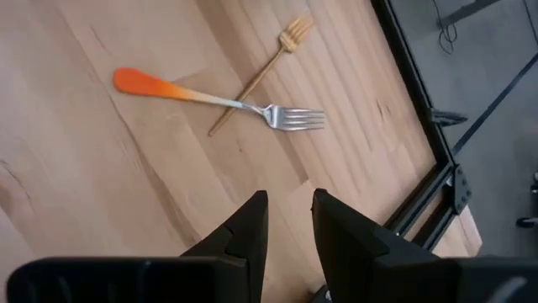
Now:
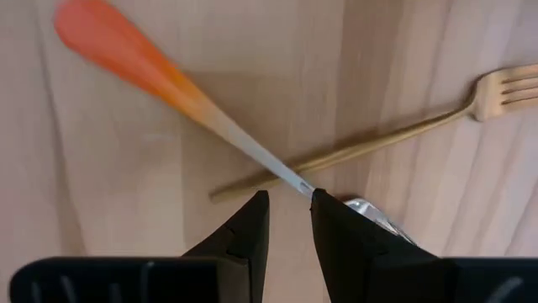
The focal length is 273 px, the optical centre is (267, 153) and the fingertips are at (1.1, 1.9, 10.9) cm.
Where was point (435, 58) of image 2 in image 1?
[257, 36]
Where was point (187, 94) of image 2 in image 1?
[176, 89]
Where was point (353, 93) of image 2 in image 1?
[237, 62]
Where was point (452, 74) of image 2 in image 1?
[268, 39]
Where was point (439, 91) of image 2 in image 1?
[268, 47]
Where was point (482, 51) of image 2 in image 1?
[271, 26]
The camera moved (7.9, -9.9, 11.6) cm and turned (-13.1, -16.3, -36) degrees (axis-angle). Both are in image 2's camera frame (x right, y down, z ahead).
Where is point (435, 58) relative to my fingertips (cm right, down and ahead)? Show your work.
Match in image 1: (257, 36)
Lens distortion: small
With the camera's turn undone = (257, 36) rotated by (13.1, 16.3, 36) degrees = (445, -8)
Parallax in y = -8 - 58 = -66 px
Pixels from centre = -8 - 153 = -161 px
Depth = (focal length · move down - pixels from centre · move ahead) / parallax = (273 · (-9.9) - (-161) · 11.6) / (-66) = (-2702.7 - (-1867.6)) / (-66) = -835.1 / (-66) = 12.7 cm
Right of the camera = (x - centre x) · depth / focal length = (435 - 267) · 12.7 / 273 = 7.8 cm
Down from the camera = (y - centre y) · depth / focal length = (58 - 153) · 12.7 / 273 = -4.4 cm
From the fingertips = (right, down, depth) - fingertips = (7.8, -4.4, 12.7) - (1.1, 1.9, 10.9) = (6.7, -6.3, 1.8) cm
Is that point where the fingertips would close? no
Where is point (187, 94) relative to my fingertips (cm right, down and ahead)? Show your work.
Match in image 1: (176, 89)
Lens distortion: small
With the camera's turn undone = (176, 89) rotated by (13.1, 16.3, 36) degrees = (325, 4)
Parallax in x = 325 - 187 = 138 px
Pixels from centre = 325 - 267 = 58 px
Depth = (focal length · move right - pixels from centre · move ahead) / parallax = (273 · 7.9 - 58 · 11.6) / 138 = (2156.7 - 672.8) / 138 = 1483.9 / 138 = 10.8 cm
Right of the camera = (x - centre x) · depth / focal length = (187 - 267) · 10.8 / 273 = -3.2 cm
Down from the camera = (y - centre y) · depth / focal length = (94 - 153) · 10.8 / 273 = -2.3 cm
From the fingertips = (right, down, depth) - fingertips = (-3.2, -2.3, 10.8) - (1.1, 1.9, 10.9) = (-4.3, -4.2, -0.1) cm
Is that point where the fingertips would close? no
